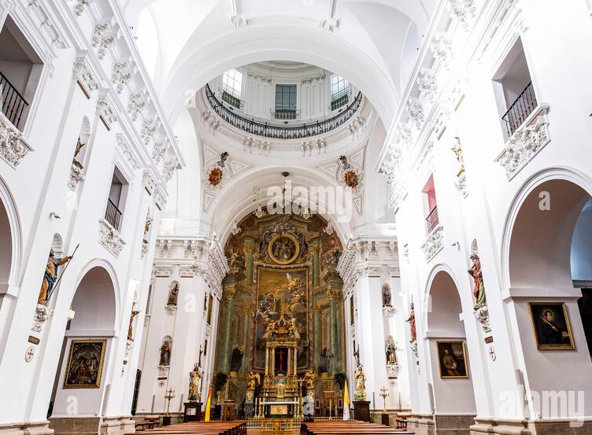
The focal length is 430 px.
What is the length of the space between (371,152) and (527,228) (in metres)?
13.9

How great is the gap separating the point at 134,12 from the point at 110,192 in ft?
13.5

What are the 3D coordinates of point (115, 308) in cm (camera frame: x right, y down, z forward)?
(-399, 205, 959)

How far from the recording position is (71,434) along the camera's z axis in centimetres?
855

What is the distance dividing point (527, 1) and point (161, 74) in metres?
9.29

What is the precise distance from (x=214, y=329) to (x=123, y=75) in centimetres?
1534

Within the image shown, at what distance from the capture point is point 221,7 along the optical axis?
40.6 ft

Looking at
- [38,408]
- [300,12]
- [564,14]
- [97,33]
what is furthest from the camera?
[300,12]

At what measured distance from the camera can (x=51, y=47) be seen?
23.4 feet

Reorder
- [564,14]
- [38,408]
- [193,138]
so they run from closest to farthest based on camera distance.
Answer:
1. [564,14]
2. [38,408]
3. [193,138]

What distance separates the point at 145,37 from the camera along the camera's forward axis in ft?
38.5

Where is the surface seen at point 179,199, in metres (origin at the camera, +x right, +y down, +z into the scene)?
(-5.20, -0.76, 19.53)

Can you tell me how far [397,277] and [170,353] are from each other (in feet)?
33.2

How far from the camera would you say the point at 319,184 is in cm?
2219

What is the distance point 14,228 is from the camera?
6.09 metres

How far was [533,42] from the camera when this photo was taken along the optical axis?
19.0 feet

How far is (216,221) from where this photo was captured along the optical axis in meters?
21.2

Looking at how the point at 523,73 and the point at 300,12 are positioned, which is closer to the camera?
the point at 523,73

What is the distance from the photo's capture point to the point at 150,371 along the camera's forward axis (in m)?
16.6

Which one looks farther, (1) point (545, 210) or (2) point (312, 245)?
(2) point (312, 245)

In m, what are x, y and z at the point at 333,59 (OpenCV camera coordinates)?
(1.23, -5.04, 14.04)

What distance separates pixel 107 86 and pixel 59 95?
1.61m

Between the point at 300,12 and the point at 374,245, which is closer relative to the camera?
the point at 300,12
